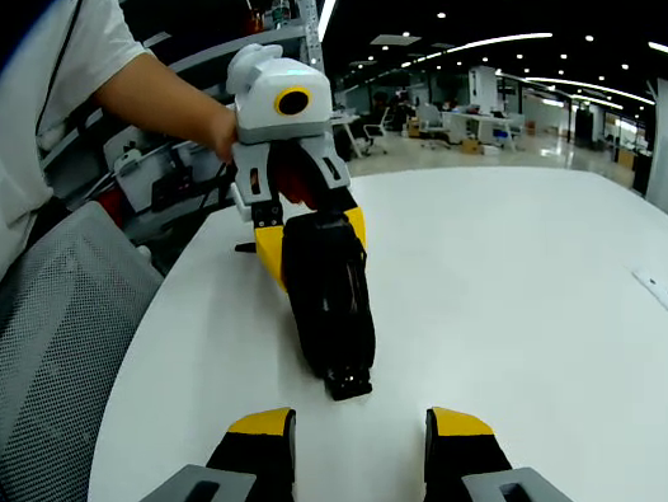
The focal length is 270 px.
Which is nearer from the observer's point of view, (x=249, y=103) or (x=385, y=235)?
(x=249, y=103)

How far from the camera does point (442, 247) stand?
280mm

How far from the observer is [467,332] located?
0.564 feet

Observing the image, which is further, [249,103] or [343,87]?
[343,87]

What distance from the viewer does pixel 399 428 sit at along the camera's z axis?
0.122 metres

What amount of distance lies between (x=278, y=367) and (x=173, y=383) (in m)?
0.097

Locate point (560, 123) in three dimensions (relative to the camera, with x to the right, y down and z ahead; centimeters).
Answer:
(444.5, -277.6, 354.5)

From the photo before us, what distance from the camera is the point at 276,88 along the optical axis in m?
0.172

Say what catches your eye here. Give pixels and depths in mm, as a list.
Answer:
- tape measure [332, 290]: 150 mm

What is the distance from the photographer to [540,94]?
364.9cm

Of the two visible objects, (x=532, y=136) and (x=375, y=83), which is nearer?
(x=532, y=136)

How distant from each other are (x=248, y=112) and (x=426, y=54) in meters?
6.578

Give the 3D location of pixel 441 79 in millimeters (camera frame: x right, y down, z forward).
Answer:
(2265, -3954, 4827)

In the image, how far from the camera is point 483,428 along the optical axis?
0.070m

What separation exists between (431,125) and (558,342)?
5.388 metres

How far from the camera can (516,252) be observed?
246 millimetres

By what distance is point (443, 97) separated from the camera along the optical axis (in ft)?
16.283

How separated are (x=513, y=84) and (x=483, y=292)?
6359 millimetres
